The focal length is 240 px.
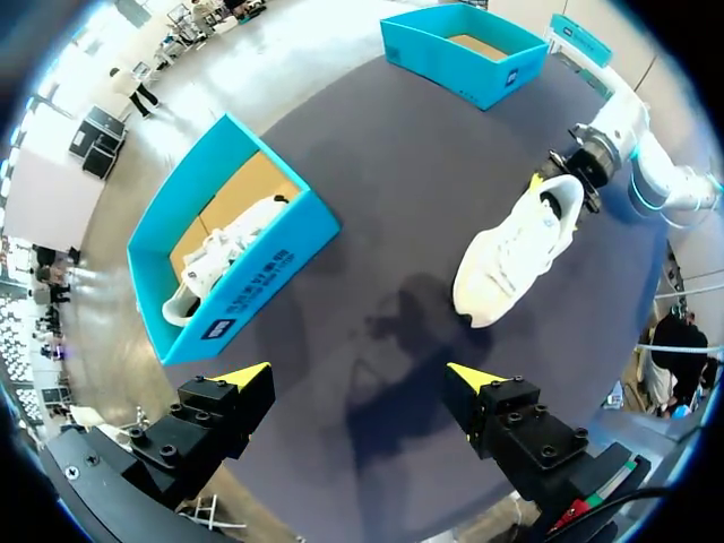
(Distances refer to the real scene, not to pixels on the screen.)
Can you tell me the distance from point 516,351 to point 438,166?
343 millimetres

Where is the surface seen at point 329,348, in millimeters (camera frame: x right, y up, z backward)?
(-49, -116, -374)

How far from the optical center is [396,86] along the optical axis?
1.370ft

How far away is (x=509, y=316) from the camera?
326mm

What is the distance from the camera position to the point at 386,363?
35.5 cm

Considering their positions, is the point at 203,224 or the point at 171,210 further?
the point at 203,224

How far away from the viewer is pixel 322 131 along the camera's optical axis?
1.414 ft

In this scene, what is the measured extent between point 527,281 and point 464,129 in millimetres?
323

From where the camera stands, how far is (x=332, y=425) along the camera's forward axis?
1.168 ft

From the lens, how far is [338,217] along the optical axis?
398 mm

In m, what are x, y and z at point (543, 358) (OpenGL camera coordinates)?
(0.314, -0.138, -0.303)

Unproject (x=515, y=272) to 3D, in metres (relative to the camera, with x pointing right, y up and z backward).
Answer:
(0.196, 0.007, -0.257)

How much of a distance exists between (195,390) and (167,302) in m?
0.367

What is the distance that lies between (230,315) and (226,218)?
22.4cm

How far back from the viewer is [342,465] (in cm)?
34.2

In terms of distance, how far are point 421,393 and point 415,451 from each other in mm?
118

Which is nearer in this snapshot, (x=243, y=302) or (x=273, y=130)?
(x=243, y=302)

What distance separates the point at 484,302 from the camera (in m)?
0.276

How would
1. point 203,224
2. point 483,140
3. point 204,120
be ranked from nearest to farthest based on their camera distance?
point 483,140, point 203,224, point 204,120

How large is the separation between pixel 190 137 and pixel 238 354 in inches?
104.33

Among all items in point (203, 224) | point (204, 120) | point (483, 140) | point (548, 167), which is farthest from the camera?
point (204, 120)

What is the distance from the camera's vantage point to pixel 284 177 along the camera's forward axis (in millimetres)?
424
